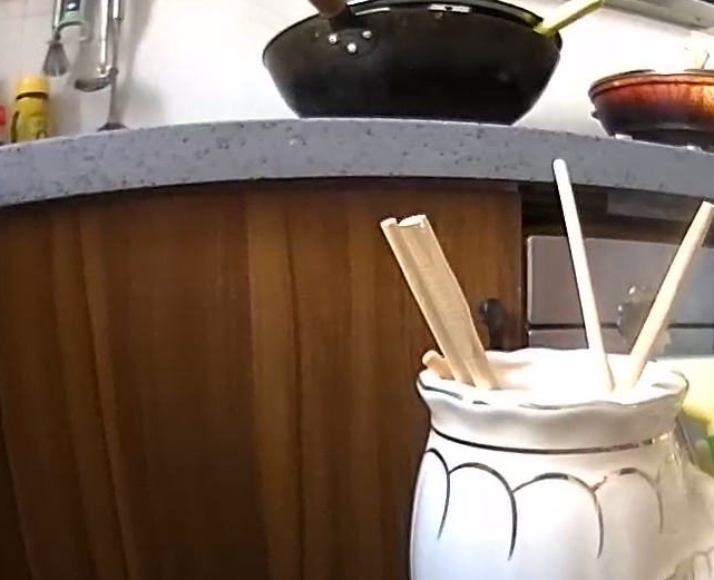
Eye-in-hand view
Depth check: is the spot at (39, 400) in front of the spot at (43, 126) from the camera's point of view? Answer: Yep.
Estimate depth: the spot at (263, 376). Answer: Approx. 50.7 centimetres.
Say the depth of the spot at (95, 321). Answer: Approx. 48.0 centimetres.
